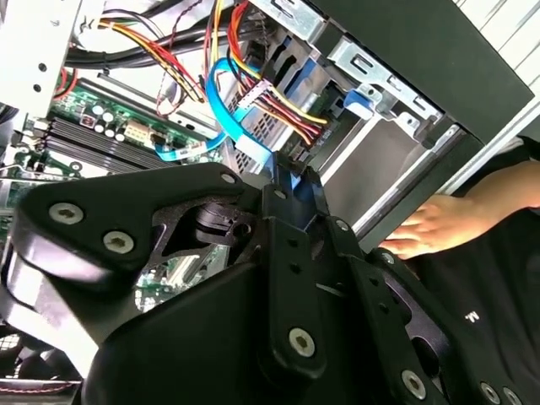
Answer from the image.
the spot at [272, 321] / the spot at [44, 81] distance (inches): 6
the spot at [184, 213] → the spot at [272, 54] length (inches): 8
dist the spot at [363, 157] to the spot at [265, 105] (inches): 6
